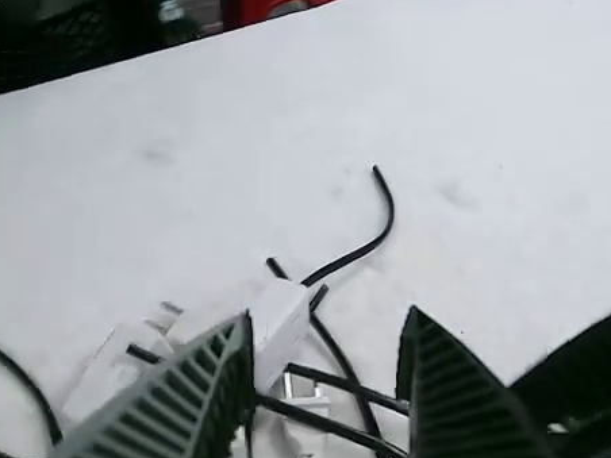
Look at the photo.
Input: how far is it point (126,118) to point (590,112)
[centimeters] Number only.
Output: 26.4
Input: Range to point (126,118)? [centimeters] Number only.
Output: 33.4
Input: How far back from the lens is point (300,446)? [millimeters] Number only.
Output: 235
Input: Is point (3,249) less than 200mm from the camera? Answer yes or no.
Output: No.
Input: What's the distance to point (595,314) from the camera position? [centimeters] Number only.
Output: 27.9
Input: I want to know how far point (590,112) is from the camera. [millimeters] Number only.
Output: 363
